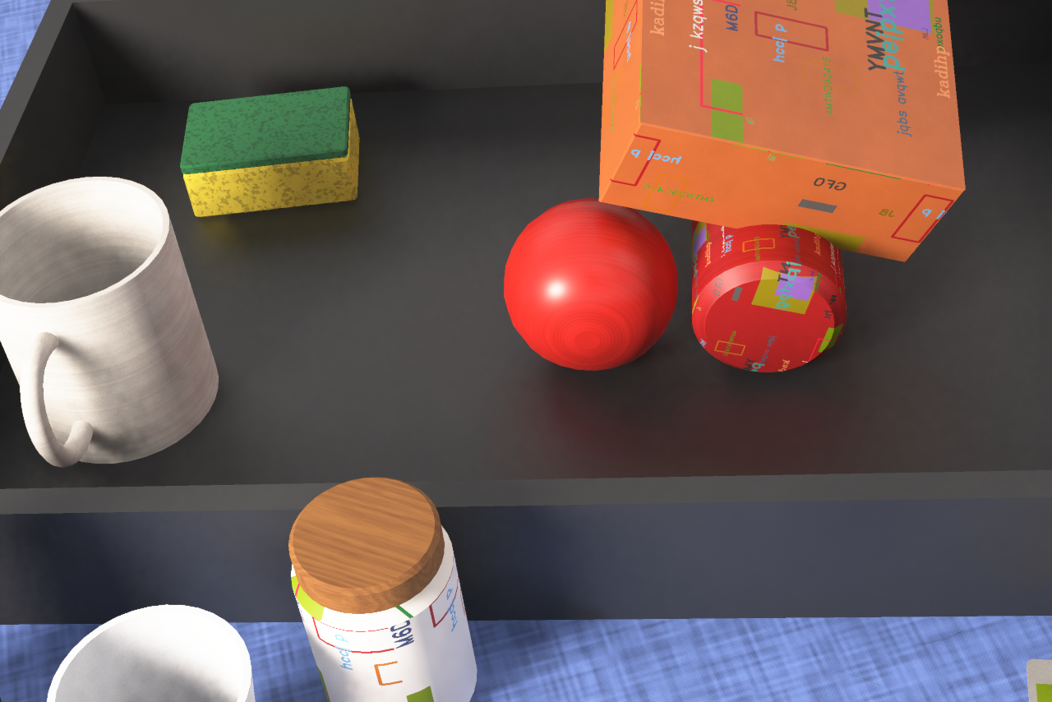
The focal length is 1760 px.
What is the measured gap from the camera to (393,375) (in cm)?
86.9

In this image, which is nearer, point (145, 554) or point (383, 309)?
point (145, 554)

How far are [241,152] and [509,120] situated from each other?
0.518 feet

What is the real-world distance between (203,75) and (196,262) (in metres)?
0.151

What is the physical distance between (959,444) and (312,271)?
0.347 metres

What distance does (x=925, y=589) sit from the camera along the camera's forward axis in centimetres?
72.4

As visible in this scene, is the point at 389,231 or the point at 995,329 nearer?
the point at 995,329

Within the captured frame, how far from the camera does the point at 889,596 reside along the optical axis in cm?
72.9

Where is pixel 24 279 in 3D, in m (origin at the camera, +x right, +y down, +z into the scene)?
(-0.243, -0.034, 0.851)

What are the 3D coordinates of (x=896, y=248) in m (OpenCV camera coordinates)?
(0.173, -0.048, 0.824)

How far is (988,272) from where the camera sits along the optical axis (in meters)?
0.879

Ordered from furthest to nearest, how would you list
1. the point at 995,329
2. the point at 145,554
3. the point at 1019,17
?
1. the point at 1019,17
2. the point at 995,329
3. the point at 145,554

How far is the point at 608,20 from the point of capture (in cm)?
85.3

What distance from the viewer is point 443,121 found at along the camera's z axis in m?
1.016

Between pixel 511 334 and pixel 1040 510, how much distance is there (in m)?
0.293

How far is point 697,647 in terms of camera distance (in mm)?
737

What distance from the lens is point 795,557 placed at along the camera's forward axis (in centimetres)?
71.5

